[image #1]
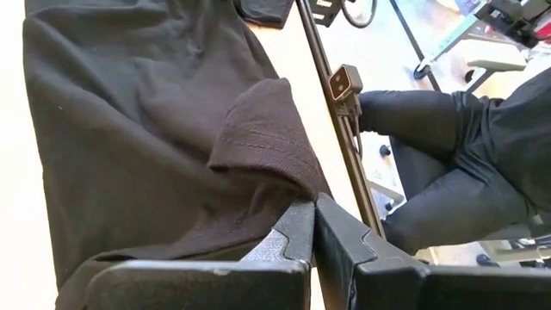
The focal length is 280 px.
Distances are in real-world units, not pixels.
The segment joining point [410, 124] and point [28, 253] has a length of 942 millimeters.
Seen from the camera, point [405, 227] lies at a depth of 791 millimeters.
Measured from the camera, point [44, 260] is 249 millimeters away.
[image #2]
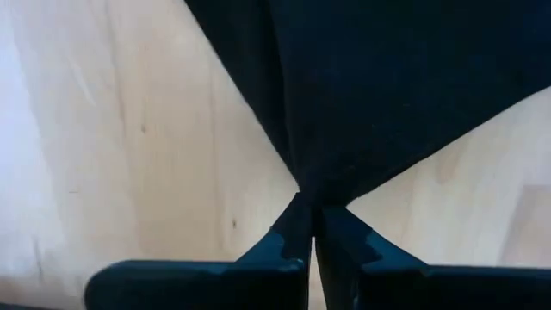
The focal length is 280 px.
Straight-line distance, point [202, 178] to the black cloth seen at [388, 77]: 99 millimeters.
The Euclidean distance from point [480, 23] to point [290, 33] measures 73 millimeters.
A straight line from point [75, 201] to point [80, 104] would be 57 millimeters long.
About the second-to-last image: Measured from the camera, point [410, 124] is 899 millimeters away.
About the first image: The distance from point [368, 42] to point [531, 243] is 1514 millimeters.
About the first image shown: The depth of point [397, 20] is 2268 millimeters.
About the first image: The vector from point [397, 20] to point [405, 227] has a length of 2078 millimeters.
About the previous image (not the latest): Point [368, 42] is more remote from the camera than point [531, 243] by 954 millimeters.
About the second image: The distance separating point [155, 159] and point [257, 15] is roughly 84 millimeters.
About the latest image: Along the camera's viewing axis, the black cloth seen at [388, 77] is 118 millimeters out.
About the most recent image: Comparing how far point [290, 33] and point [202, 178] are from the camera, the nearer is point [290, 33].
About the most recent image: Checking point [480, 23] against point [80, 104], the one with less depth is point [480, 23].
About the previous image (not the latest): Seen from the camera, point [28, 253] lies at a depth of 248 millimeters.
